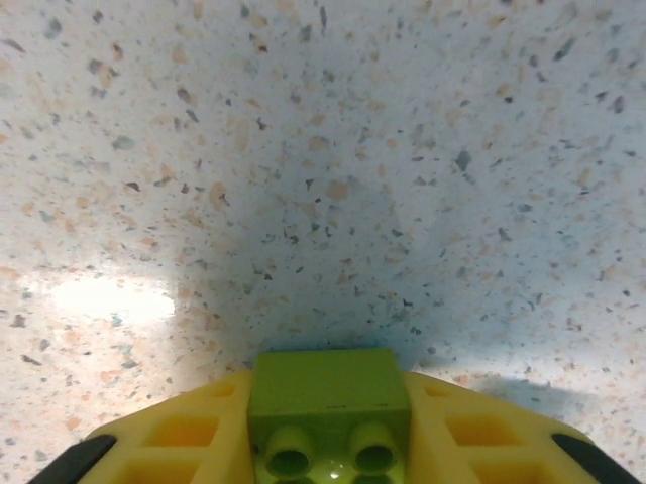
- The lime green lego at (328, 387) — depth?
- approximately 3.1 inches
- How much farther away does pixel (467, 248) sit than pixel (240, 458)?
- approximately 1.1 inches
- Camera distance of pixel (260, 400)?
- approximately 3.0 inches
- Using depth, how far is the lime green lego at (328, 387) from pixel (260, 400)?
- approximately 0.5 inches
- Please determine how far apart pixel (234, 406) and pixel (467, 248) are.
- approximately 2.4 inches
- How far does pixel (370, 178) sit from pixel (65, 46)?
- approximately 2.4 inches
